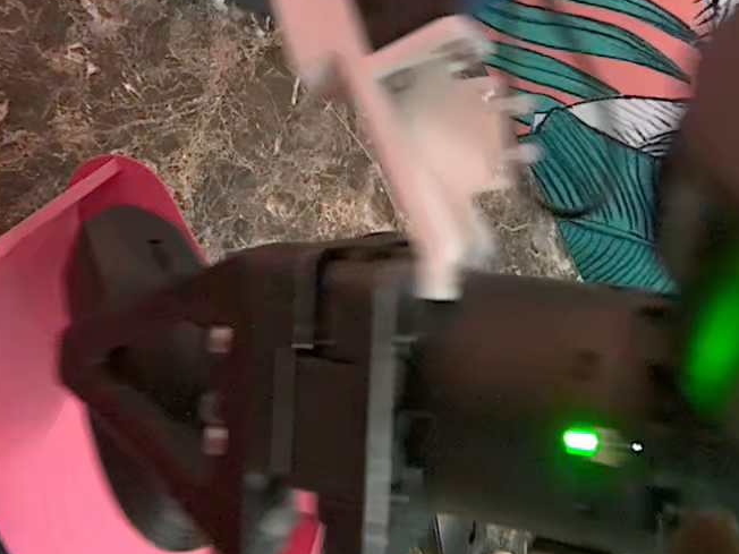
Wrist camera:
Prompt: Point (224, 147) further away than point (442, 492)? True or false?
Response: True.

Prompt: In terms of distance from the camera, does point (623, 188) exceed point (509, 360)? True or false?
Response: True.

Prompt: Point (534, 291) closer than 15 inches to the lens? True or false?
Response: True.

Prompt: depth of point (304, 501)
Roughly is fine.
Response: 7 inches.

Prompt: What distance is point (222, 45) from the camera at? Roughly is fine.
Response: 17 inches.

